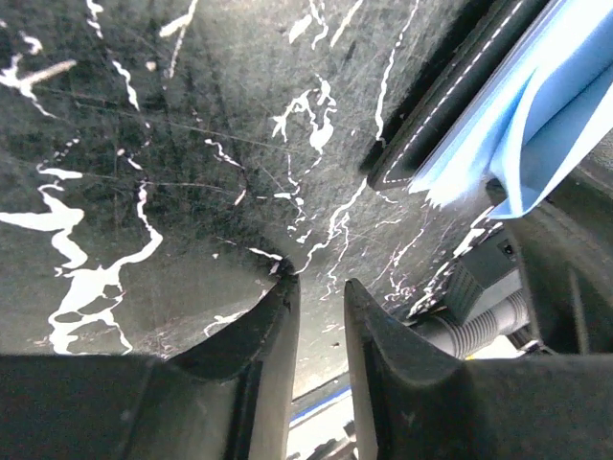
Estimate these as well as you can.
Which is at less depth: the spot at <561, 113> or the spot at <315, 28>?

spot at <315, 28>

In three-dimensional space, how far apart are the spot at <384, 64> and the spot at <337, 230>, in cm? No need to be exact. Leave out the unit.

6

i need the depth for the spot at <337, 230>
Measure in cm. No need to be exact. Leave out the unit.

14

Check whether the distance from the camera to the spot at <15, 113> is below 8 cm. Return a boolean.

True

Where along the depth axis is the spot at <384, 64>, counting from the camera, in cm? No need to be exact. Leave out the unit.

9

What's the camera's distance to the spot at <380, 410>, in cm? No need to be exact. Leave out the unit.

7

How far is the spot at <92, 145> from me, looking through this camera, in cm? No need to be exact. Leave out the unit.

7

